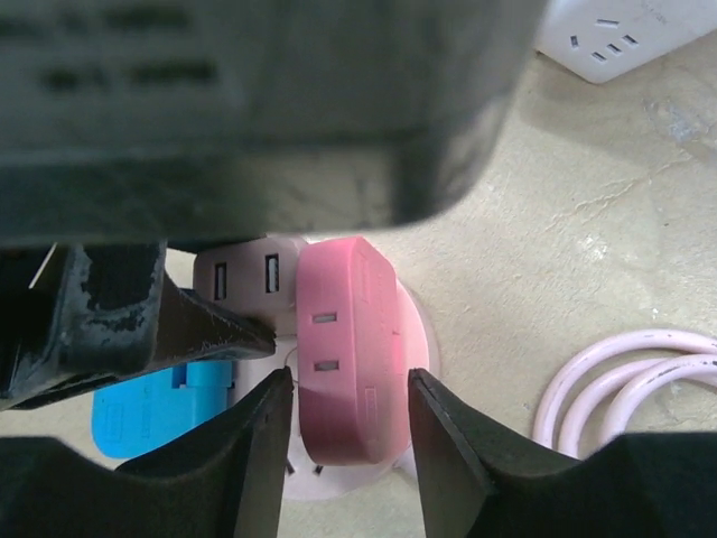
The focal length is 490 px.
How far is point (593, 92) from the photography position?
0.693ft

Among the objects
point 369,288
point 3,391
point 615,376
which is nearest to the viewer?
point 3,391

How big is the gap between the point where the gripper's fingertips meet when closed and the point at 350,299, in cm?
2.6

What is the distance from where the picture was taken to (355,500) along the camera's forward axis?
7.91 inches

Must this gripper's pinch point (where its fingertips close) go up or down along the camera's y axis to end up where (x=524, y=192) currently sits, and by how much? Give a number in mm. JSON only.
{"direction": "up", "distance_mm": 61}

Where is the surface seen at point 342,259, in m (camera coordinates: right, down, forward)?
(-0.005, -0.003, 0.135)

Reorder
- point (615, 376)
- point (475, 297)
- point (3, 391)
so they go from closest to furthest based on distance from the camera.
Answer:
point (3, 391)
point (615, 376)
point (475, 297)

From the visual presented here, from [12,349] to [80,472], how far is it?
6.9 cm

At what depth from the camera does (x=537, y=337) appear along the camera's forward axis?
0.642 ft

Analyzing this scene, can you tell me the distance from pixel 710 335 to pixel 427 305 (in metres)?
0.106

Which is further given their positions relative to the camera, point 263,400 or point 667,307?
point 667,307

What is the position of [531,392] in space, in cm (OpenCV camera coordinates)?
(6.9, 4.9, 19.2)

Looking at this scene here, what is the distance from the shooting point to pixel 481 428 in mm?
87

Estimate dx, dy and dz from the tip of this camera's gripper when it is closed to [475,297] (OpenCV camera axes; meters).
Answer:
(0.052, -0.016, 0.058)

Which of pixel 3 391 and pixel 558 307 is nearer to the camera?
pixel 3 391

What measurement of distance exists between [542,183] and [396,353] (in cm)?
10.5

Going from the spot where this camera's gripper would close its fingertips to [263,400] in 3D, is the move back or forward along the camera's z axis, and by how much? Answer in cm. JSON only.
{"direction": "back", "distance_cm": 4.6}

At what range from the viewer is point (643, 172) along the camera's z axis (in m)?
0.198

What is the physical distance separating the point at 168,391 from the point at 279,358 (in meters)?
0.044

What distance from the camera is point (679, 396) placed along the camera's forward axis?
0.583 ft

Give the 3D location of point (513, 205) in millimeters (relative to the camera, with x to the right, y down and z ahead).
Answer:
(67, -27, 210)

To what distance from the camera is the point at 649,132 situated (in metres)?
0.201

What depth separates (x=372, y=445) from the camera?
127mm

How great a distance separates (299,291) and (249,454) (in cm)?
6.3

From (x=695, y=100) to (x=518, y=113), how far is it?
0.069 metres

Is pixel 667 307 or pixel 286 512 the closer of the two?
pixel 667 307

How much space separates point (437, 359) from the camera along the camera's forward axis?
0.656 feet
